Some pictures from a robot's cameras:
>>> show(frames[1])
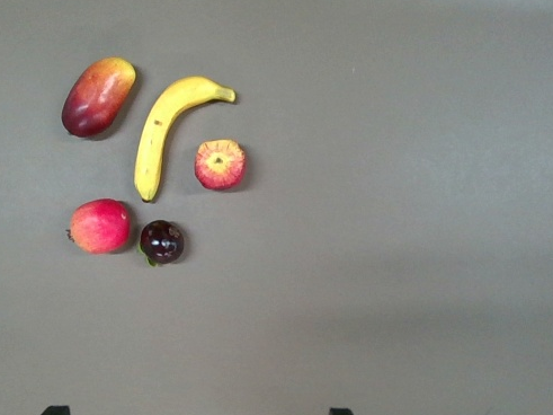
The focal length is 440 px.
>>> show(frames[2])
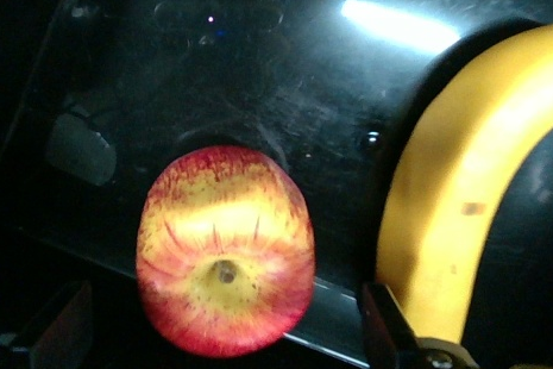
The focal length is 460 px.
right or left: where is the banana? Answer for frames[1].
left
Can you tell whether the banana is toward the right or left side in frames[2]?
right
